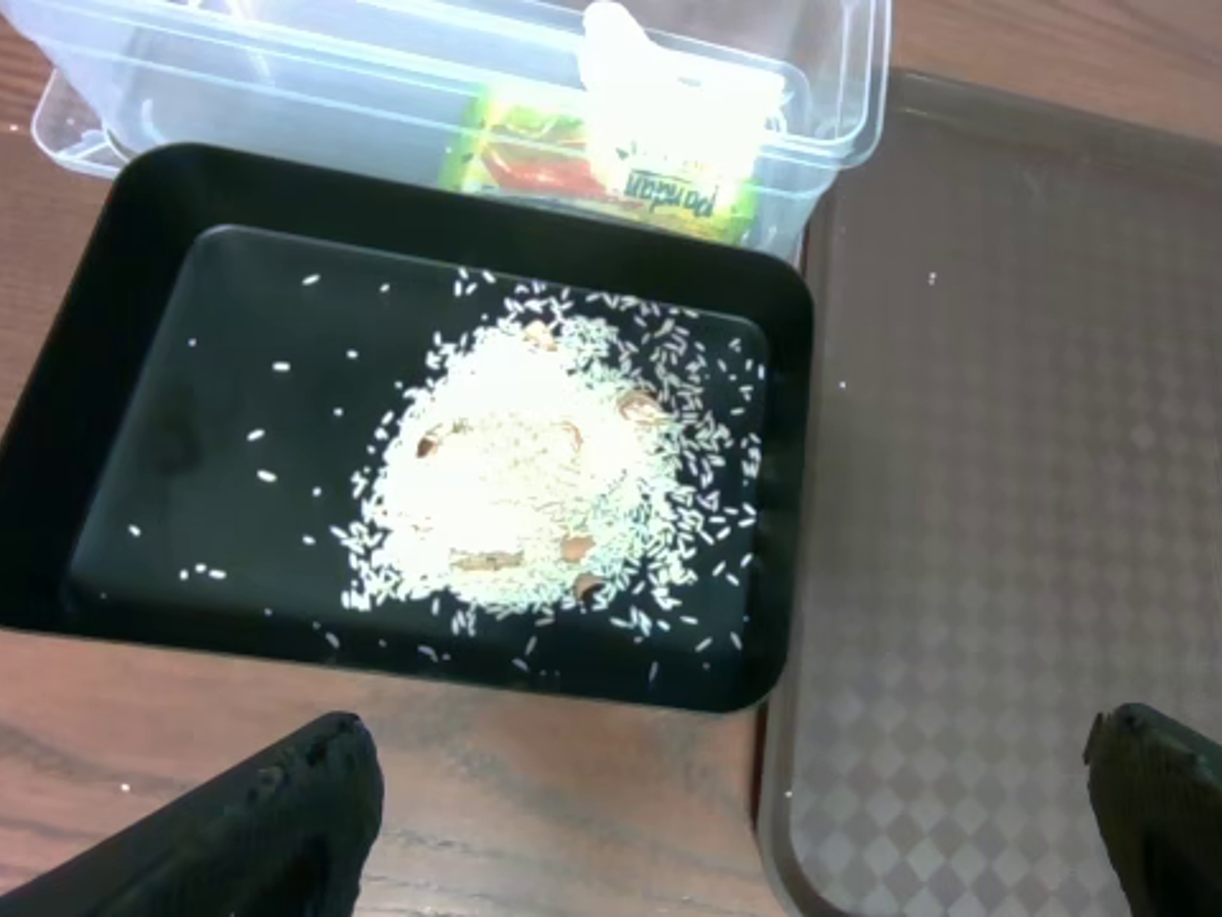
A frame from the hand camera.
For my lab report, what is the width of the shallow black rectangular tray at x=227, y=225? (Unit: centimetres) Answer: 18.7 centimetres, roughly.
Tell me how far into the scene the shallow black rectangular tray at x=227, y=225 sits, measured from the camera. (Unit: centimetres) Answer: The depth is 34.5 centimetres.
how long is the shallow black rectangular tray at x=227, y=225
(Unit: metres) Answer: Looks like 0.273 metres.
